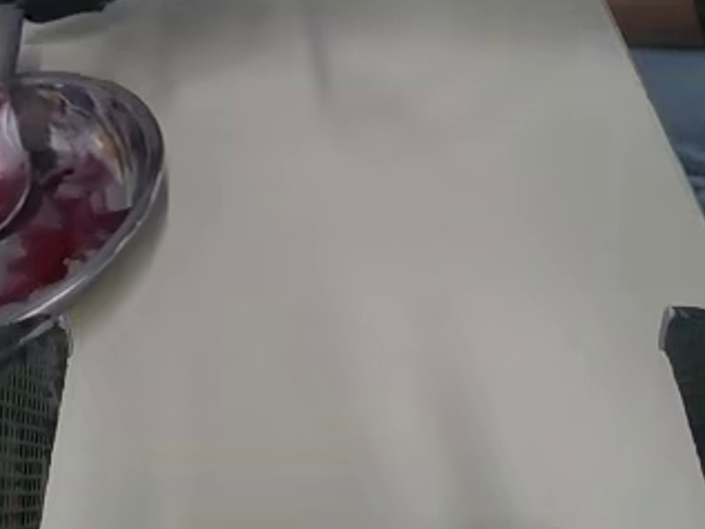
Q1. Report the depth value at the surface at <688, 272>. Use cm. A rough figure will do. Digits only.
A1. 26

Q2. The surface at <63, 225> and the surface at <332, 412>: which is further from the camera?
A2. surface at <63, 225>

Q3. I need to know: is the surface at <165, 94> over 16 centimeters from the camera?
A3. Yes

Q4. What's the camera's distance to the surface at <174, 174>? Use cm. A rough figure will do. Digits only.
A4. 32

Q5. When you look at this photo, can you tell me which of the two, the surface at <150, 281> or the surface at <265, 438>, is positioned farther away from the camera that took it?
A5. surface at <150, 281>

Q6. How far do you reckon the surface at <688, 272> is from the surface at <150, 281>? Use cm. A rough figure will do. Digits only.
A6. 16

